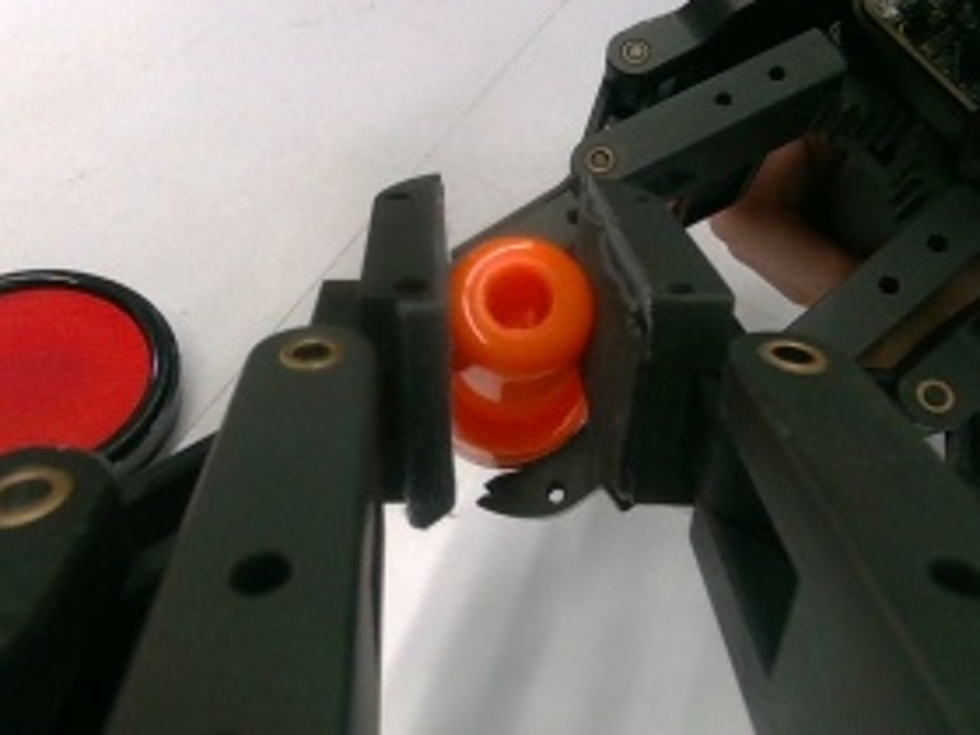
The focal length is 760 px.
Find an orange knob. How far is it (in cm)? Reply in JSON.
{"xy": [516, 285], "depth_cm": 10.4}
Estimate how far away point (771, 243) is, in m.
0.173
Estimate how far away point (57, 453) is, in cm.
6.4
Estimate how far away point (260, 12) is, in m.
0.327
